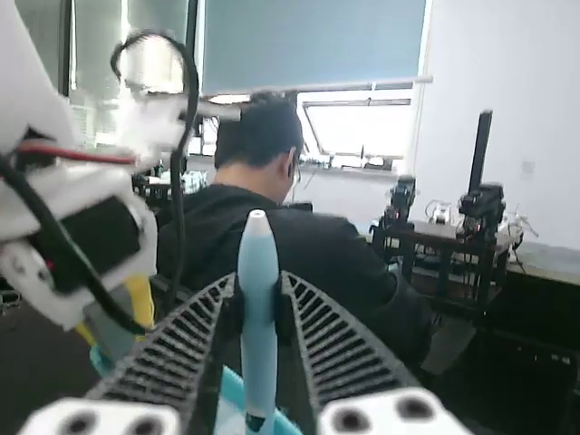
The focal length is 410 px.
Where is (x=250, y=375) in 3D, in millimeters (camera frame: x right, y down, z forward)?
(-16, 53, 139)

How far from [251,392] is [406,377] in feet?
0.238

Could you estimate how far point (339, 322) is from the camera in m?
0.104

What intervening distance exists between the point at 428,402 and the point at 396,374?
1.1 cm

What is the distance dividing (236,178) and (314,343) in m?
0.694

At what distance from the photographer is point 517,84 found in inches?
90.00

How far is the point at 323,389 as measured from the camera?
8.3 cm

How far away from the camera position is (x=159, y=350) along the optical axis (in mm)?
91

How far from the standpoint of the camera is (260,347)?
5.27 inches

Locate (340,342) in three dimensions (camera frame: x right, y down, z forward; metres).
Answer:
(0.010, 0.030, 0.097)

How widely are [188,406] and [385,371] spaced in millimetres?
41

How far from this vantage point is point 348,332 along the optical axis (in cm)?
10.0

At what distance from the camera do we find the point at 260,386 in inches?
5.49

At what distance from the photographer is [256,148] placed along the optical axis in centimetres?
76.2

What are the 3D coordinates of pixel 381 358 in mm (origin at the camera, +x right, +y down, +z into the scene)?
(19, 31, 91)

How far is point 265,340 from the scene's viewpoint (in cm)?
13.3

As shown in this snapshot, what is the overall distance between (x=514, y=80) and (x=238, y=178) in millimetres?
2131

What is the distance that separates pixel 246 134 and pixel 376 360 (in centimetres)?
70.3
